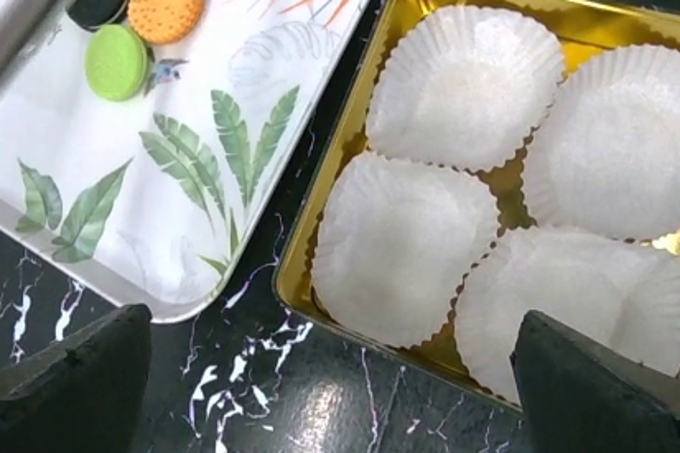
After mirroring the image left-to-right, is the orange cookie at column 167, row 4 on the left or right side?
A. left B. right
B.
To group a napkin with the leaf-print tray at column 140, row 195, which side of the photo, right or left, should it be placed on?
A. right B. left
B.
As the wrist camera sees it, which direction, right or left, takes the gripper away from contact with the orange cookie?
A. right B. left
A.
